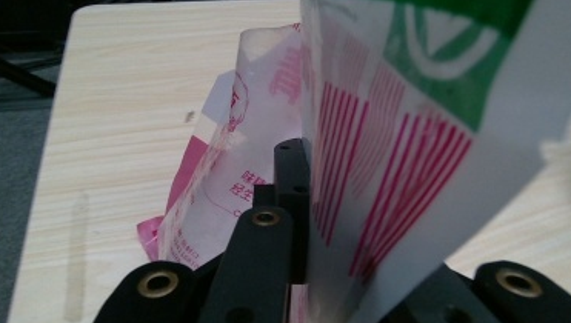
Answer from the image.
The distance from the camera to the point at (x=525, y=248) comes out to 23.8 cm.
The distance from the camera to the point at (x=130, y=113) comes out to 28.5 cm.
The distance from the camera to the point at (x=56, y=166) comes out to 24.2 cm.
The distance from the camera to the point at (x=68, y=322) comes out to 17.7 cm.
The distance from the camera to the point at (x=565, y=219) comes out to 25.9 cm.
The distance from the camera to the point at (x=28, y=5) comes out to 112.0 cm.
